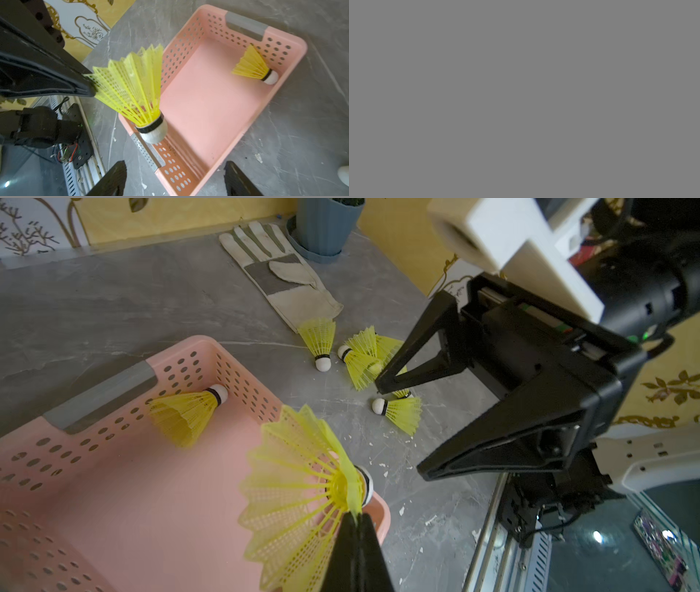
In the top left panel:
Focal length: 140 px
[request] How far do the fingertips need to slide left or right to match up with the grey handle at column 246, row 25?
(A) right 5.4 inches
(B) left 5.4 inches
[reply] (A)
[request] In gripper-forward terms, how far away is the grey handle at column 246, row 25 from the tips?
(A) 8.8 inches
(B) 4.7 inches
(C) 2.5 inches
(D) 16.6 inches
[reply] (A)
